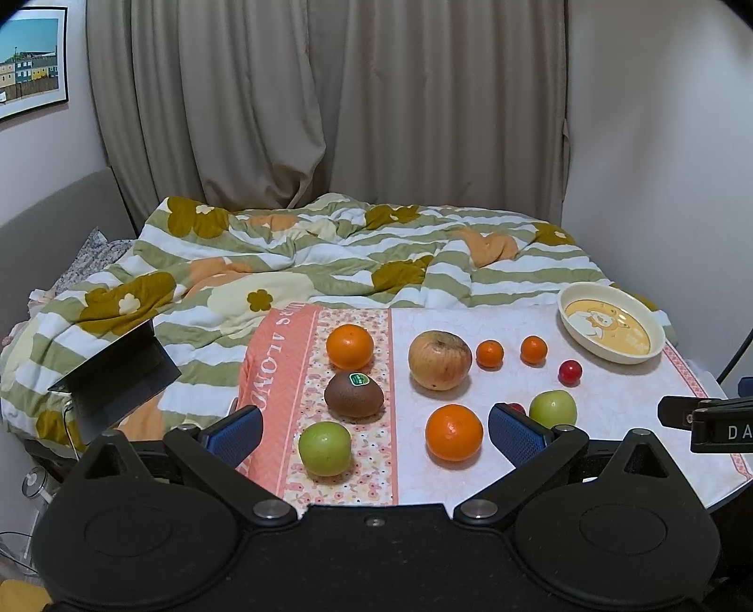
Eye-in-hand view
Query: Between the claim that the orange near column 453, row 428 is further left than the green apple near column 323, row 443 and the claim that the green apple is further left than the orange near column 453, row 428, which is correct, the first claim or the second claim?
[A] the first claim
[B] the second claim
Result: [B]
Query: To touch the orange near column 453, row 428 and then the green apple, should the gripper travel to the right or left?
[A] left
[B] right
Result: [A]
